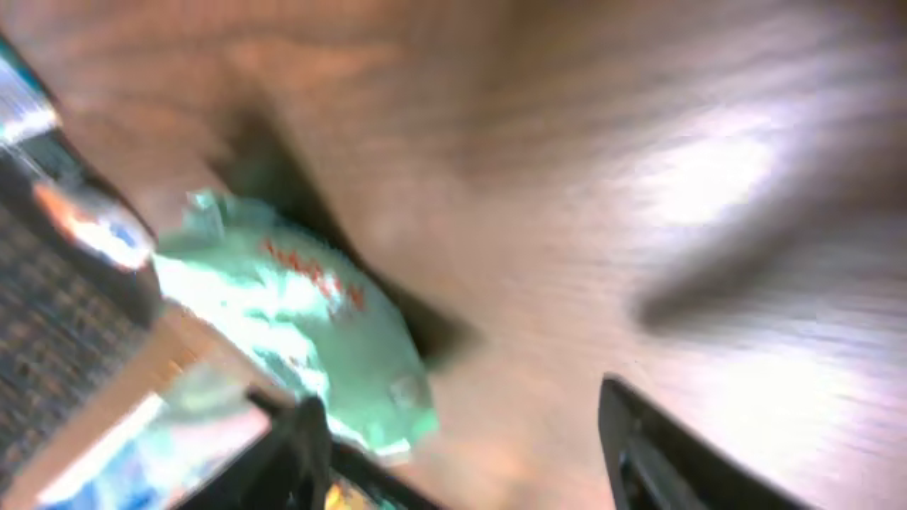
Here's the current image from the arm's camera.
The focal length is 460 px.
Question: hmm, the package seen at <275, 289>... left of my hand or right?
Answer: left

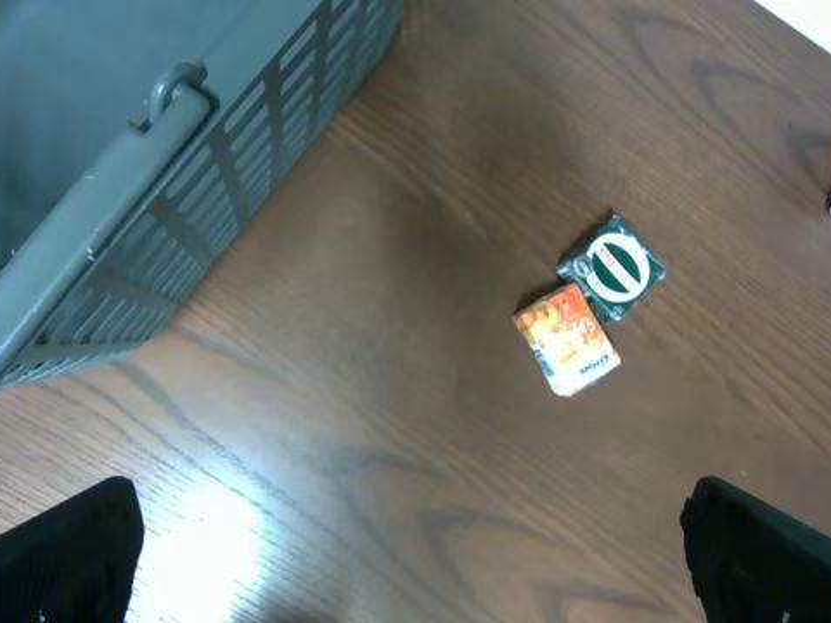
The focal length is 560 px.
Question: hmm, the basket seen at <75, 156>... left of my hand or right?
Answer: left

